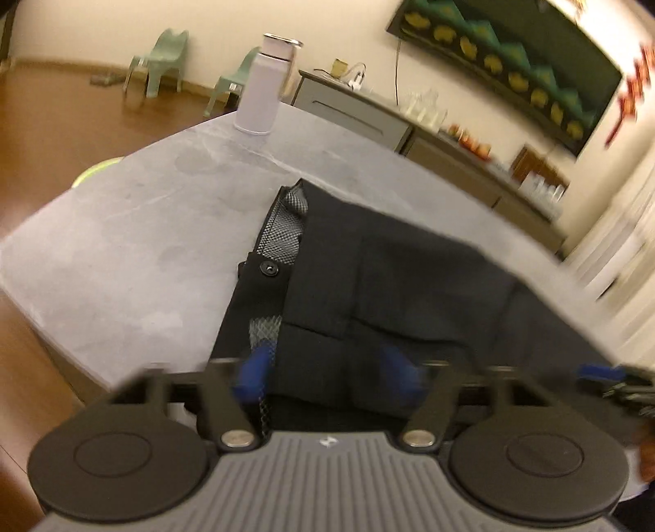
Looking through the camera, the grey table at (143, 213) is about 25.8 centimeters away.
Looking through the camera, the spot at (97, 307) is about 17.7 centimeters away.
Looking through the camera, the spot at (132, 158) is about 29.8 centimeters away.
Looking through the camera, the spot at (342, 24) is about 133.4 centimeters away.
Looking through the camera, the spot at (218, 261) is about 27.1 centimeters away.
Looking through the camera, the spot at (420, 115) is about 155.7 centimeters away.
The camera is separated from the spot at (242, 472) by 5.1 centimeters.
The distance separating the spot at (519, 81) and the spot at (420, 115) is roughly 66.4 centimeters.
